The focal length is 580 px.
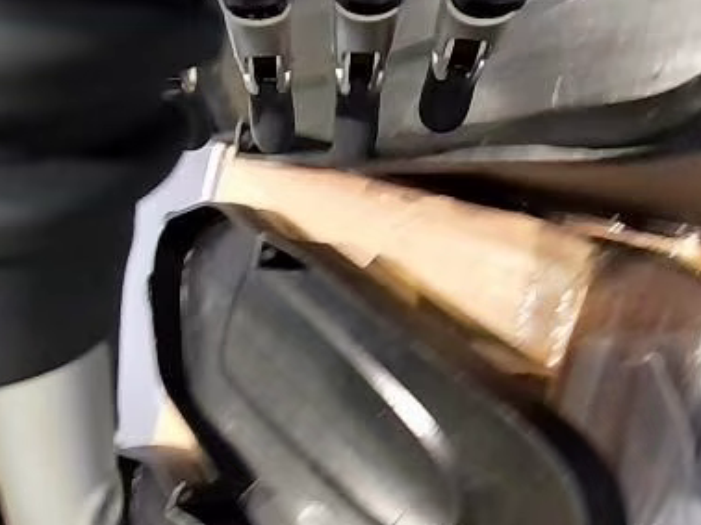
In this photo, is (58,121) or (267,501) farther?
(267,501)

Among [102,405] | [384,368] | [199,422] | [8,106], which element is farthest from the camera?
[199,422]

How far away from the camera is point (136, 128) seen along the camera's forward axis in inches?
2.33

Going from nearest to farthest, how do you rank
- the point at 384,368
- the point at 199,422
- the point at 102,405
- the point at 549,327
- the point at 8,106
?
the point at 8,106 < the point at 102,405 < the point at 549,327 < the point at 384,368 < the point at 199,422

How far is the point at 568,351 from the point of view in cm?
17.3

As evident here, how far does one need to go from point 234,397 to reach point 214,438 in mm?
24

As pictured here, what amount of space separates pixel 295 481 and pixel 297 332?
6.5cm

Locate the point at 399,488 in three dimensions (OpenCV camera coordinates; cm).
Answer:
(1.8, 8.3, 22.2)

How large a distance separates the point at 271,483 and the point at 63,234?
0.777 feet

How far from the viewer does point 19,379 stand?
0.062 meters

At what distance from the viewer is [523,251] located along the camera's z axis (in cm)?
18.3

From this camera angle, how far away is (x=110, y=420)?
7.5 centimetres

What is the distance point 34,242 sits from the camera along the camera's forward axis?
0.180 ft

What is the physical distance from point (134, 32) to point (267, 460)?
0.813 ft

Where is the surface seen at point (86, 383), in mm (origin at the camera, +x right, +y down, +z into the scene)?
(-31, 14, 68)

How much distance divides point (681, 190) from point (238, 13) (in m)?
0.116

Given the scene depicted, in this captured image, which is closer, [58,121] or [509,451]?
[58,121]

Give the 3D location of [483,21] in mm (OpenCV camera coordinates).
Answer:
(27, -49, 117)

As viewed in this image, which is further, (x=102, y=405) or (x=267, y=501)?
(x=267, y=501)

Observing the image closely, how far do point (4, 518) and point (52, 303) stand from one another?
0.101 feet

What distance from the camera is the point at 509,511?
0.190 meters

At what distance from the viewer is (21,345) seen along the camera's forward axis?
0.197 feet

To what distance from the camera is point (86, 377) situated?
2.67 inches
